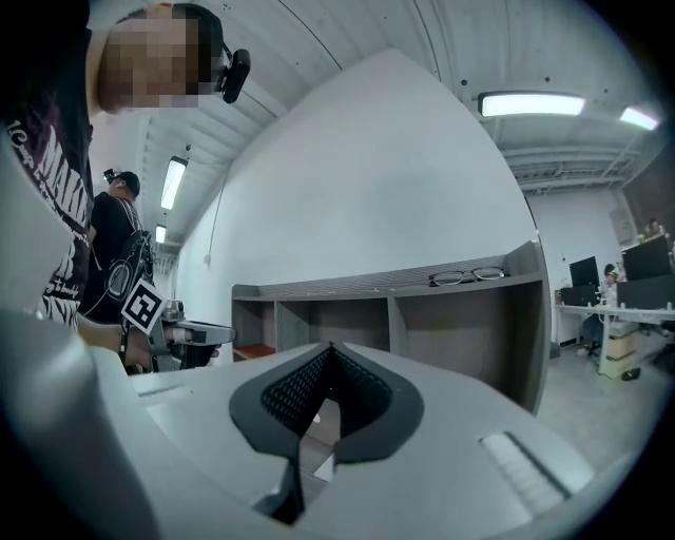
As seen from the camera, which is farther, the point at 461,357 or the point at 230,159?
the point at 230,159

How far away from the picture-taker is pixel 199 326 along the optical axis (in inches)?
7.90

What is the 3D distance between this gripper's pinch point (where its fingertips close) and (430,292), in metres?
0.193

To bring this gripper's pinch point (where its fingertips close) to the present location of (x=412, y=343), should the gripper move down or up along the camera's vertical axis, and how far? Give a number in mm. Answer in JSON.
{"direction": "down", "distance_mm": 127}

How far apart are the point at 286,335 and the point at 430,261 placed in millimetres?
426

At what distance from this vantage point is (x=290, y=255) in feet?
1.975

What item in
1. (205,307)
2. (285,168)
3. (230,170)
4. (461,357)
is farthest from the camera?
(230,170)

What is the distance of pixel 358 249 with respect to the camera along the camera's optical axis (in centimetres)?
44.5

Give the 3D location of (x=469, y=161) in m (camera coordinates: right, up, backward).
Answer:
(0.350, 0.276, -0.299)

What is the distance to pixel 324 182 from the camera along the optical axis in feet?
1.844

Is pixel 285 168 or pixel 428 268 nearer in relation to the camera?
pixel 428 268

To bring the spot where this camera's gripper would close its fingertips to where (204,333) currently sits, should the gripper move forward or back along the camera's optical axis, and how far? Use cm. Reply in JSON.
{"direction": "forward", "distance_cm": 9.5}

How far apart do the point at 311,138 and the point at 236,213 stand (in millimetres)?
749

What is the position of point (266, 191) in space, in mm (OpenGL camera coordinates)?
(-398, 429, -814)

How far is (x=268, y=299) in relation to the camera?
441mm

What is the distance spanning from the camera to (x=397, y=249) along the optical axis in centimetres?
38.5

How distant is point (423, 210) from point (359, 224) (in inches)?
7.10

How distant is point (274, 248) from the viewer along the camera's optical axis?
669mm

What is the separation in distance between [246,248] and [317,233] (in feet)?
1.767

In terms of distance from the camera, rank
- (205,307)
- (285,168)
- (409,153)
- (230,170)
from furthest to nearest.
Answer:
(230,170), (205,307), (285,168), (409,153)

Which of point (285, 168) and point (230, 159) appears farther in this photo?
point (230, 159)

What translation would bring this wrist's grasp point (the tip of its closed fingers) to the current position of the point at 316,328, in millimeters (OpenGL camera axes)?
(-56, -145, -385)

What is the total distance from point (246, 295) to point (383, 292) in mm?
598

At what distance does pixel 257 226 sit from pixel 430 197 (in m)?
0.799

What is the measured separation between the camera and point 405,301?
35.8 cm

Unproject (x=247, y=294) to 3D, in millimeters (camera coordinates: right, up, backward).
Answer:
(-385, -120, -633)

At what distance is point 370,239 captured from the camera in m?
0.428
